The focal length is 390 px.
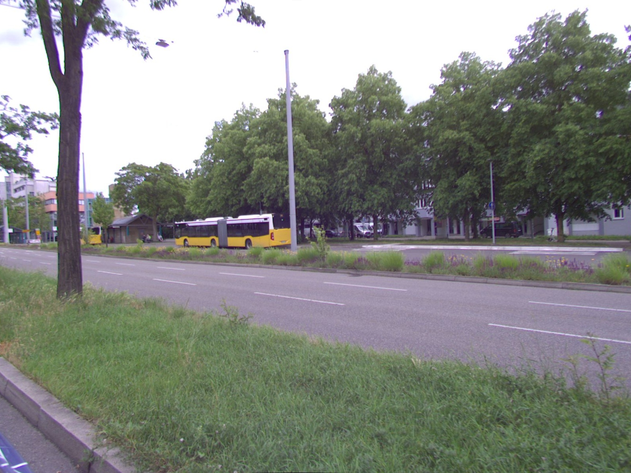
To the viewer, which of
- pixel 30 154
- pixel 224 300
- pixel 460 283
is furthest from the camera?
pixel 30 154

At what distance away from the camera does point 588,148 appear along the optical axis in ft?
82.1

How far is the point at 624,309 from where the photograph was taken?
8.41 m

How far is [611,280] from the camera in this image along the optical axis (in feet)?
35.8

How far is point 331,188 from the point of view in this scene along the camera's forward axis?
37.6 metres

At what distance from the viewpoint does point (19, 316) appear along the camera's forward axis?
6.34m

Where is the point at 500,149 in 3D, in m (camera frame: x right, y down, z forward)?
(13.81, -6.30, 30.07)

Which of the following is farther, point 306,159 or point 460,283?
point 306,159

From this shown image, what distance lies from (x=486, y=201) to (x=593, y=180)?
314 inches

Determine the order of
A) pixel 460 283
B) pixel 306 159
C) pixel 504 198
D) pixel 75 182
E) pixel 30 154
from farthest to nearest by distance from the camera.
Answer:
pixel 306 159 > pixel 504 198 > pixel 30 154 > pixel 460 283 > pixel 75 182

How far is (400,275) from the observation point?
1488 cm

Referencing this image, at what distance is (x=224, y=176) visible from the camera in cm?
4117

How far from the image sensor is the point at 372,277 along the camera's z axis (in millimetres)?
15299

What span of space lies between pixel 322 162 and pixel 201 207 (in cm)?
1699

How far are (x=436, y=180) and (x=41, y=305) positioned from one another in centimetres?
3286

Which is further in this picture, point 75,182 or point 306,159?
point 306,159

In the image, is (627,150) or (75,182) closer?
(75,182)

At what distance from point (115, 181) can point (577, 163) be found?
194 ft

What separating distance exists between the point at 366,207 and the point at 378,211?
1.10 m

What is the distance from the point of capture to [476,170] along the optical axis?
104ft

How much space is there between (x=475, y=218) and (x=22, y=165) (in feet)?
124

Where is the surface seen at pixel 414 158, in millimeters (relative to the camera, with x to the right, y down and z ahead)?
(8378, -6455, 33785)

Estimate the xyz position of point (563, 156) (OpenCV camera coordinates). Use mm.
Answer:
(15532, -4901, 25332)
